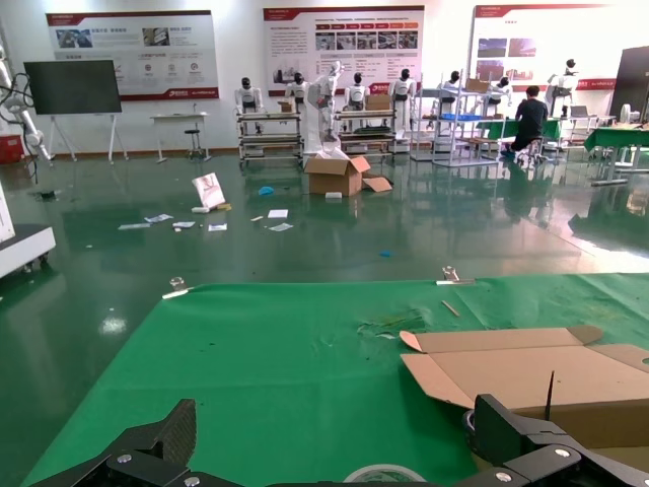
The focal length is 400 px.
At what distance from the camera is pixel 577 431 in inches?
17.14

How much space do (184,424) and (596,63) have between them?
731.2 centimetres

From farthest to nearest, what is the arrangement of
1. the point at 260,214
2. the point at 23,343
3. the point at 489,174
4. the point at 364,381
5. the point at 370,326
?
the point at 489,174 → the point at 260,214 → the point at 23,343 → the point at 370,326 → the point at 364,381

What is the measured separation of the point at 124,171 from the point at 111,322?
3980mm

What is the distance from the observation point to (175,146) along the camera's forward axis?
6130mm

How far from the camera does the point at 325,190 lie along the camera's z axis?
13.848ft

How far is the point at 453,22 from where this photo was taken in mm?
5745

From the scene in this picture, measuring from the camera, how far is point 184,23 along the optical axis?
17.594 feet

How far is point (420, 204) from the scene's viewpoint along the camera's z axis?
393.7 cm

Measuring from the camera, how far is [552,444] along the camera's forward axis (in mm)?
110

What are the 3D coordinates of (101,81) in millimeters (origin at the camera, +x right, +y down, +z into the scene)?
(-3088, -2245, 5532)

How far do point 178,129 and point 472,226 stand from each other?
4587 millimetres

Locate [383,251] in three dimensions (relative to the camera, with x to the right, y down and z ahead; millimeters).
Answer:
(450, 69, 2893)

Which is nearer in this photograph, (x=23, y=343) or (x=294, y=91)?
(x=23, y=343)

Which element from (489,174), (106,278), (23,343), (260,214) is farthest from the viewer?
(489,174)

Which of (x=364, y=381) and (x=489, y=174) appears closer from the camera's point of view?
(x=364, y=381)

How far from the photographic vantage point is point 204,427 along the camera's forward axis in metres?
0.48

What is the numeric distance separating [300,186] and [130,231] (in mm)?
1989

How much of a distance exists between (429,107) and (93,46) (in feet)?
15.60

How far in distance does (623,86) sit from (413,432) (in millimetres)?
7000

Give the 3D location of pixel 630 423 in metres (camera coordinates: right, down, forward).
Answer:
(0.341, 0.201, 0.435)

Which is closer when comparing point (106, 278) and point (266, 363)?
point (266, 363)

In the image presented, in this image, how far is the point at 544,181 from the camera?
15.434 feet
